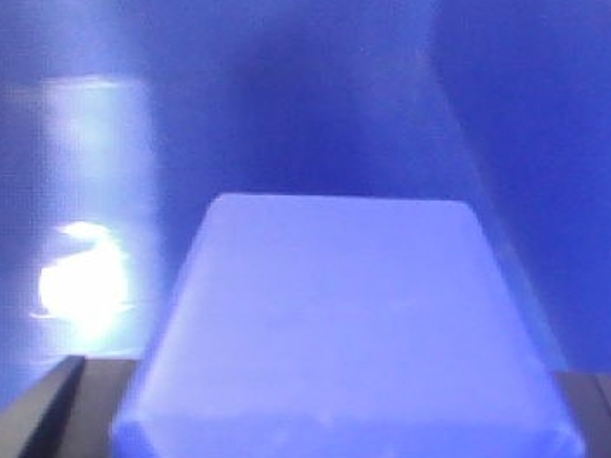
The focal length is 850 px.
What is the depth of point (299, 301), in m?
0.095
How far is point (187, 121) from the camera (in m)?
0.524
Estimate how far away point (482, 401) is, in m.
0.080
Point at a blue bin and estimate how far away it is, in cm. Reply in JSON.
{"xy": [40, 57], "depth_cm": 51.9}
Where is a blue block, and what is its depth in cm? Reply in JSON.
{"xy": [351, 446], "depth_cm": 7.5}
